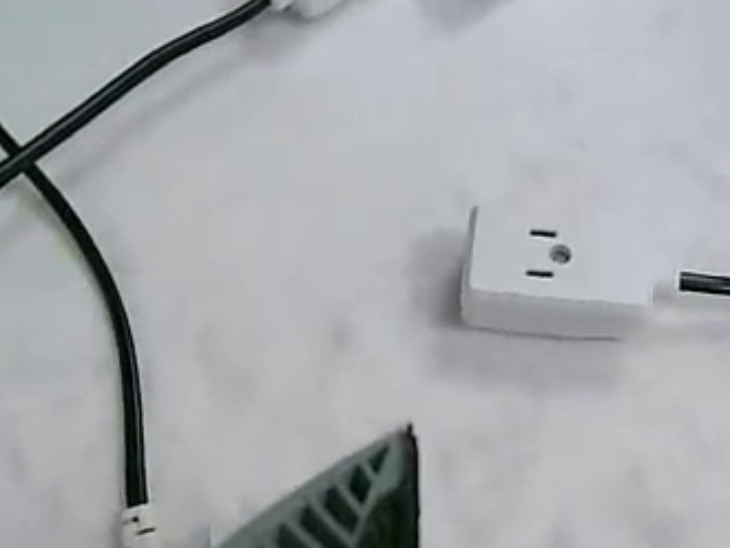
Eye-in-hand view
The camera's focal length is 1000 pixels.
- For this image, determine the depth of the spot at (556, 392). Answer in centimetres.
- 23.6 centimetres
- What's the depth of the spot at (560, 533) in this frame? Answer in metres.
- 0.224 metres
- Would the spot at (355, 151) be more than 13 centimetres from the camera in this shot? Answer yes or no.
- Yes
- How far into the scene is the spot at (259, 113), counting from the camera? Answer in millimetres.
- 266 millimetres
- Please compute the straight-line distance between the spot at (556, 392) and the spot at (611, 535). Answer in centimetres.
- 3.5 centimetres
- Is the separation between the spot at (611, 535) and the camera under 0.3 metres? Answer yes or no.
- Yes
